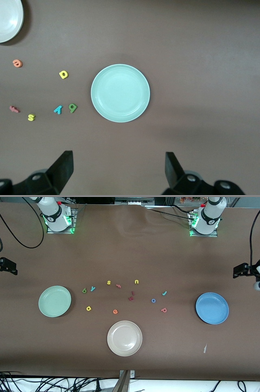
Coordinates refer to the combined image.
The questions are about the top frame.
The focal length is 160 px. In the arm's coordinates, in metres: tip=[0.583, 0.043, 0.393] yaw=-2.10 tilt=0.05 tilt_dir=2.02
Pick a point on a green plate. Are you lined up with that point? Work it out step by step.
Green plate: pixel (120, 93)
Where the gripper would land: (130, 97)
Error right in the image ~ -0.032 m
Error up in the image ~ 0.016 m
Image right, in the arm's axes = (cos(yaw), sin(yaw)) = (cos(-2.10), sin(-2.10)) = (-0.505, -0.863)
Image up, in the arm's axes = (-sin(yaw), cos(yaw)) = (0.863, -0.505)
Move = error right * image right + error up * image up = -0.032 * (-0.505, -0.863) + 0.016 * (0.863, -0.505) = (0.030, 0.020) m
Target = tip + move = (0.583, 0.043) + (0.030, 0.020) = (0.613, 0.063) m
Length of the move = sqrt(0.030**2 + 0.020**2) = 0.036 m
Lined up (within 0.02 m)? 0.036 >= 0.02, so no
